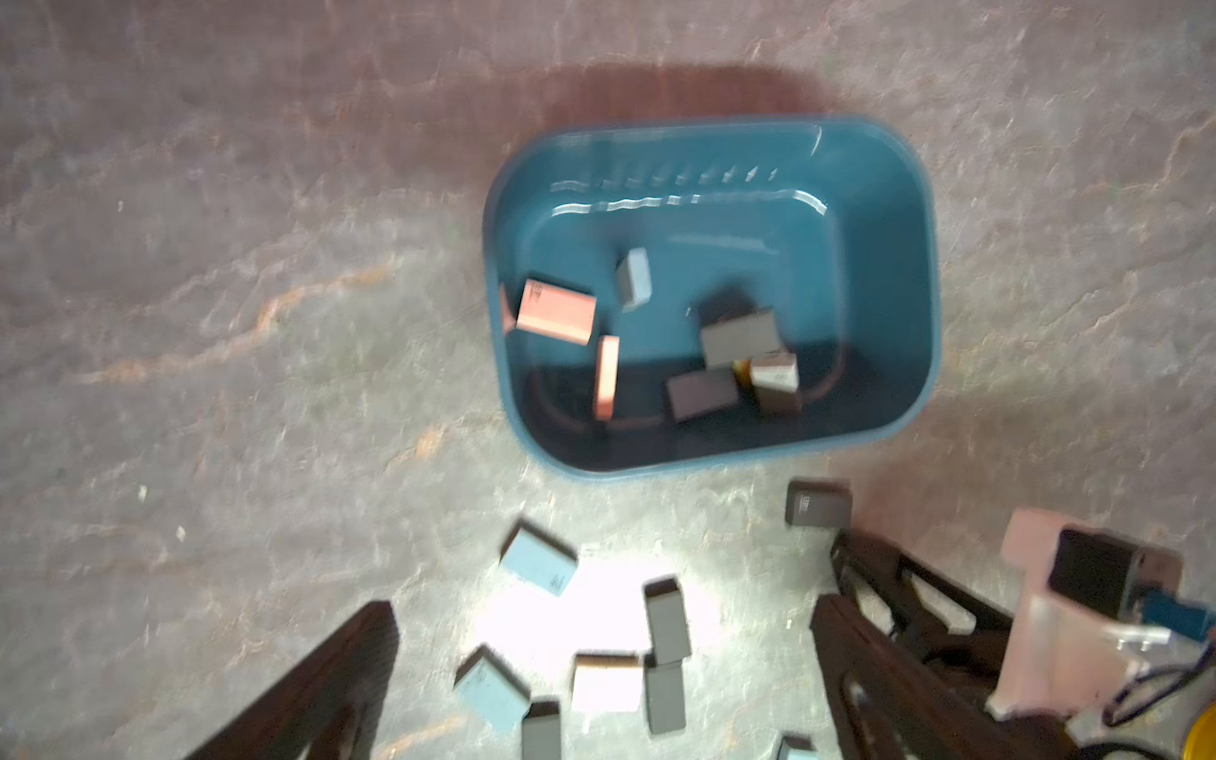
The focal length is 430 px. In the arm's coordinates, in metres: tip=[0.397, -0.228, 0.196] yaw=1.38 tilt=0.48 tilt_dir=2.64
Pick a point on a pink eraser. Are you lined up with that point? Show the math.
Pink eraser: at (555, 310)
Where the gripper would land: (566, 482)
Offset right in the image ≈ -0.002 m
Offset up in the image ≈ 0.086 m
Image right, in the arm's axes = (cos(yaw), sin(yaw)) = (cos(1.38), sin(1.38)) = (0.190, 0.982)
Image up, in the arm's axes = (-sin(yaw), cos(yaw)) = (-0.982, 0.190)
Move = offset right × image right + offset up × image up = -0.002 × (0.190, 0.982) + 0.086 × (-0.982, 0.190) = (-0.085, 0.014) m
Target = tip + move = (0.397, -0.228) + (-0.085, 0.014) = (0.312, -0.214) m
Distance to move = √((-0.085)² + 0.014²) = 0.086 m
Lined up (within 0.02 m)? 0.086 ≥ 0.02, so no
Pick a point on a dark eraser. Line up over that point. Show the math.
Dark eraser: at (817, 502)
Where the gripper would land: (566, 482)
Offset right in the image ≈ 0.178 m
Offset up in the image ≈ -0.035 m
Image right, in the arm's axes = (cos(yaw), sin(yaw)) = (cos(1.38), sin(1.38)) = (0.190, 0.982)
Image up, in the arm's axes = (-sin(yaw), cos(yaw)) = (-0.982, 0.190)
Move = offset right × image right + offset up × image up = 0.178 × (0.190, 0.982) + (-0.035) × (-0.982, 0.190) = (0.068, 0.168) m
Target = tip + move = (0.397, -0.228) + (0.068, 0.168) = (0.465, -0.060) m
Distance to move = √(0.068² + 0.168²) = 0.181 m
Lined up before the move (within 0.02 m)? 0.181 ≥ 0.02, so no
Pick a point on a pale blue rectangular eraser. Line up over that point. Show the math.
Pale blue rectangular eraser: at (635, 267)
Where the gripper would land: (566, 482)
Offset right in the image ≈ 0.040 m
Offset up in the image ≈ 0.104 m
Image right, in the arm's axes = (cos(yaw), sin(yaw)) = (cos(1.38), sin(1.38)) = (0.190, 0.982)
Image up, in the arm's axes = (-sin(yaw), cos(yaw)) = (-0.982, 0.190)
Move = offset right × image right + offset up × image up = 0.040 × (0.190, 0.982) + 0.104 × (-0.982, 0.190) = (-0.095, 0.059) m
Target = tip + move = (0.397, -0.228) + (-0.095, 0.059) = (0.302, -0.169) m
Distance to move = √((-0.095)² + 0.059²) = 0.112 m
Lined up before the move (within 0.02 m)? 0.112 ≥ 0.02, so no
